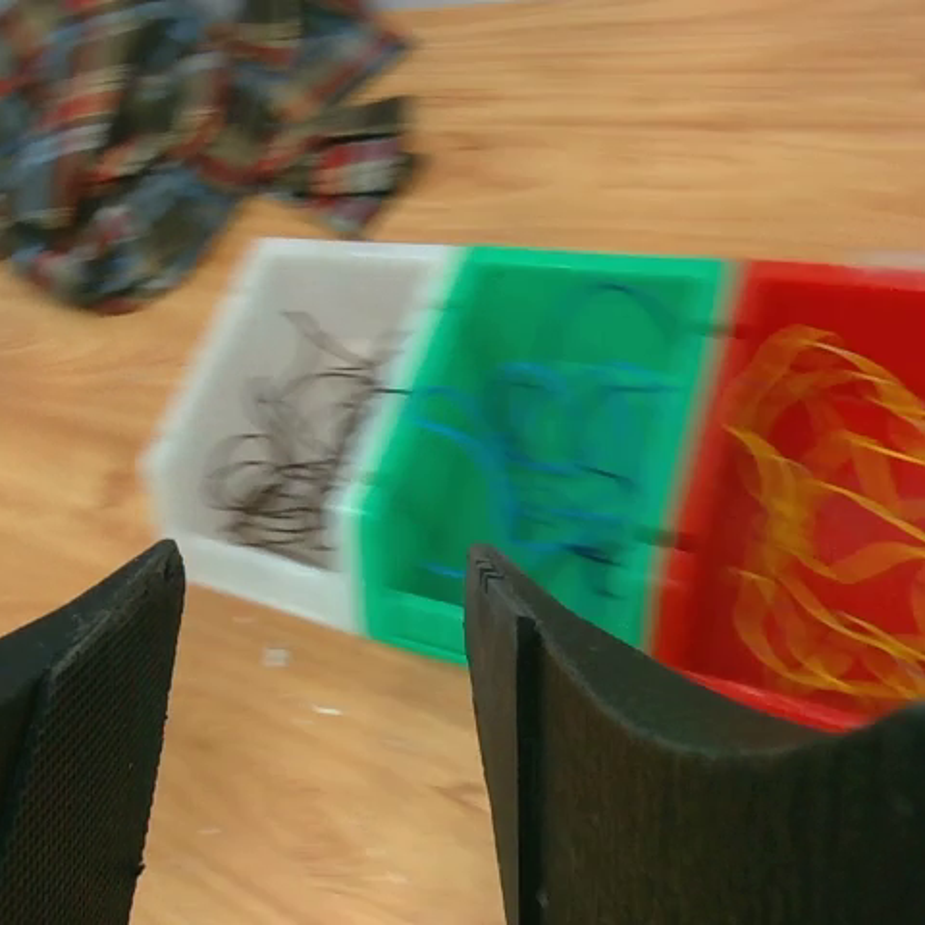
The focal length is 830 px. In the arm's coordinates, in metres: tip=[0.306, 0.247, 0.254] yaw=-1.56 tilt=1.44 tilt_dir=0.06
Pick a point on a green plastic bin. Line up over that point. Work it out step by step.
Green plastic bin: at (517, 293)
Where the gripper would land: (569, 794)
Offset right in the picture ≈ 0.016 m, ignoring height (the point only appears left of the landing spot because of the viewpoint)
Offset up in the picture ≈ 0.206 m
Picture right, in the arm's axes = (cos(yaw), sin(yaw)) = (cos(-1.56), sin(-1.56)) = (0.011, -1.000)
Picture up, in the arm's axes = (-sin(yaw), cos(yaw)) = (1.000, 0.011)
Move = offset right × picture right + offset up × picture up = 0.016 × (0.011, -1.000) + 0.206 × (1.000, 0.011) = (0.206, -0.014) m
Target = tip + move = (0.306, 0.247) + (0.206, -0.014) = (0.512, 0.233) m
Length of the move = √(0.206² + (-0.014)²) = 0.206 m
Lined up before the move (within 0.02 m)? 0.206 ≥ 0.02, so no
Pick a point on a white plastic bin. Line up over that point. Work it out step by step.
White plastic bin: at (369, 288)
Where the gripper would land: (569, 794)
Offset right in the picture ≈ -0.059 m
Offset up in the picture ≈ 0.242 m
Picture right, in the arm's axes = (cos(yaw), sin(yaw)) = (cos(-1.56), sin(-1.56)) = (0.011, -1.000)
Picture up, in the arm's axes = (-sin(yaw), cos(yaw)) = (1.000, 0.011)
Move = offset right × picture right + offset up × picture up = -0.059 × (0.011, -1.000) + 0.242 × (1.000, 0.011) = (0.241, 0.062) m
Target = tip + move = (0.306, 0.247) + (0.241, 0.062) = (0.547, 0.309) m
Length of the move = √(0.241² + 0.062²) = 0.249 m
Lined up before the move (within 0.02 m)? 0.249 ≥ 0.02, so no
